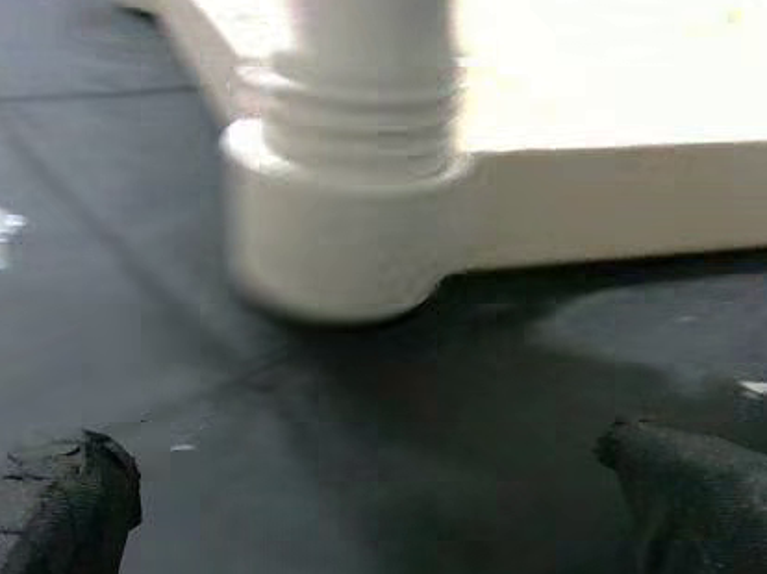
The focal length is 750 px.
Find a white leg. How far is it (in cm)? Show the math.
Position in the image: (345, 171)
Edge pixels: (226, 134), (451, 134)
Span in the image = 451 - 226 = 225 px
True span ~ 5.2 cm
Distance from the camera = focal length * true span / span in the image = 750 * 5.2 / 225 = 17.3 cm
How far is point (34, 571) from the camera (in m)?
0.071
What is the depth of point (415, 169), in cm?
16.1
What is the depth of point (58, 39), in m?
0.340
